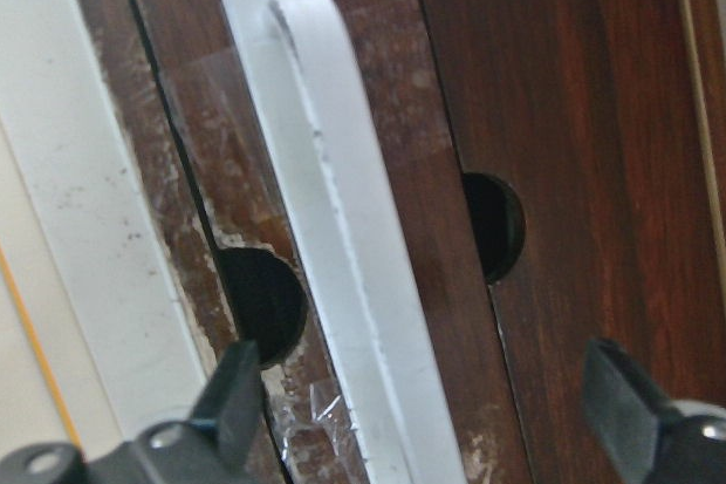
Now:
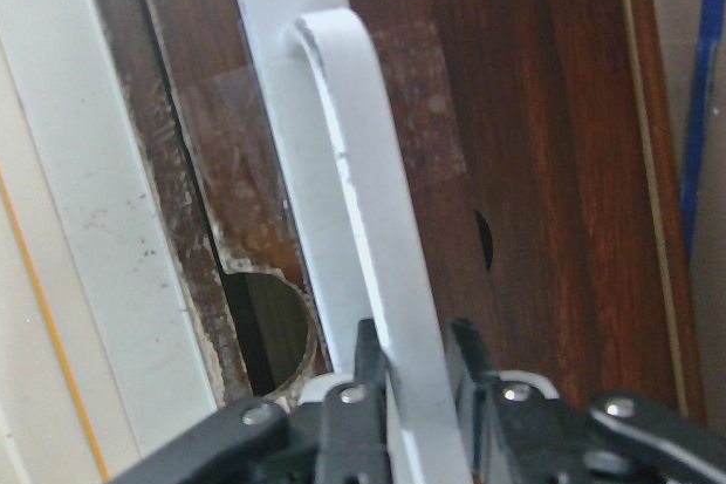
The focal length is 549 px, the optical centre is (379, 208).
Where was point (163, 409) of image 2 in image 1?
[155, 413]
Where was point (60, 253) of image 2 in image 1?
[31, 238]
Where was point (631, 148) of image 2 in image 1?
[683, 110]
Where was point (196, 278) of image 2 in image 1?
[186, 264]
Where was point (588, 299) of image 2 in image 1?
[635, 283]
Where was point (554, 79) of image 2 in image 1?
[593, 30]
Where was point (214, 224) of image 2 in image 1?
[205, 201]
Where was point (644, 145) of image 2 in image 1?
[697, 107]
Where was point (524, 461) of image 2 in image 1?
on the gripper
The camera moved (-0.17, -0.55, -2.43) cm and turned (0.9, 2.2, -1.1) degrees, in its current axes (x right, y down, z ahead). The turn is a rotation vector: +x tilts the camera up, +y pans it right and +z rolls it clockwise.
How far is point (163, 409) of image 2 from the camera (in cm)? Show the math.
Match in image 1: (155, 413)
Lens distortion: small
Corrected for the turn = (155, 413) rotated by (-0.9, -2.2, 1.1) degrees = (124, 422)
Parallax in x = 124 - 163 = -39 px
Pixels from centre = 124 - 379 = -255 px
Depth = (focal length · move right - pixels from centre · move ahead) / parallax = (549 · (-0.17) - (-255) · (-2.43)) / (-39) = (-93.33 - 619.65) / (-39) = -712.98 / (-39) = 18.3 cm
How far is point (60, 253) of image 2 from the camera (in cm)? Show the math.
Match in image 1: (31, 238)
Lens distortion: small
Corrected for the turn = (31, 238) rotated by (-0.9, -2.2, 1.1) degrees = (0, 240)
Parallax in x = 0 - 60 = -60 px
Pixels from centre = 0 - 379 = -379 px
Depth = (focal length · move right - pixels from centre · move ahead) / parallax = (549 · (-0.17) - (-379) · (-2.43)) / (-60) = (-93.33 - 920.97) / (-60) = -1014.3 / (-60) = 16.9 cm
